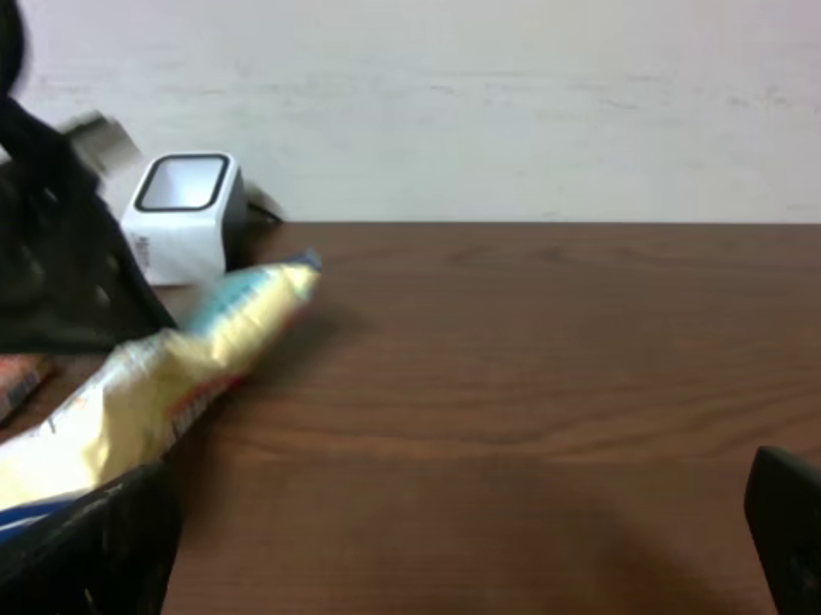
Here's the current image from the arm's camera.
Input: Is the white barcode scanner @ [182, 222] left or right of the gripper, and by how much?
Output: Close to 23.0 cm left.
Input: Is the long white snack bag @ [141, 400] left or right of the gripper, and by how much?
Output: Close to 15.8 cm left.
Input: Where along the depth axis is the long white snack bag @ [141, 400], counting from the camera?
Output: 27.7 cm, roughly.
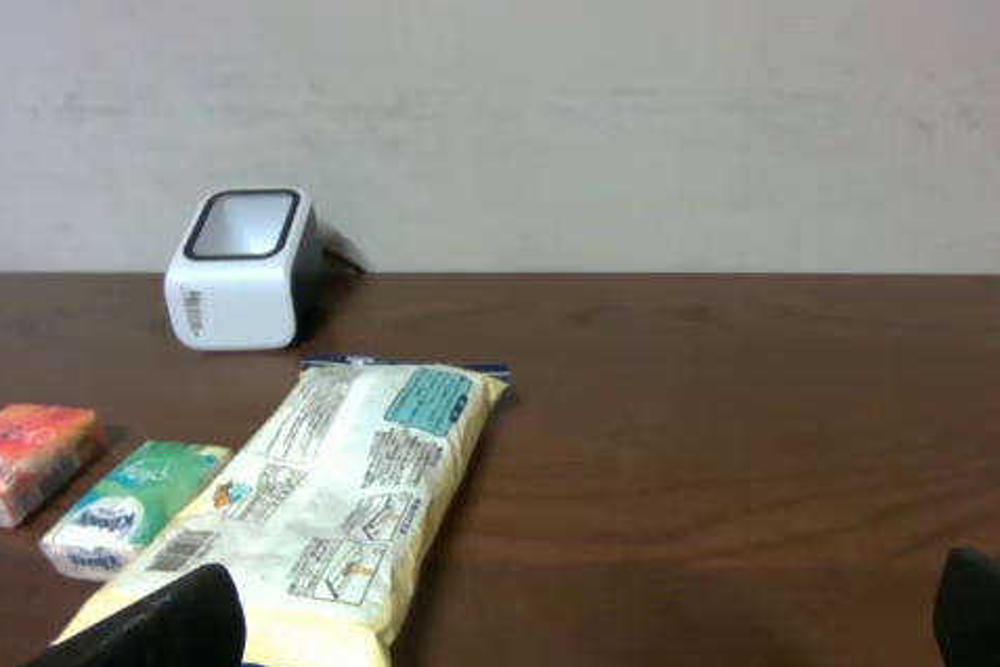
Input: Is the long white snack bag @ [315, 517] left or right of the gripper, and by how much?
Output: Close to 11.3 cm left.
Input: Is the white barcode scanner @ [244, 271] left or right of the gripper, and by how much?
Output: Close to 23.1 cm left.
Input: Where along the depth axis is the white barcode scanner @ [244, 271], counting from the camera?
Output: 46.4 cm, roughly.
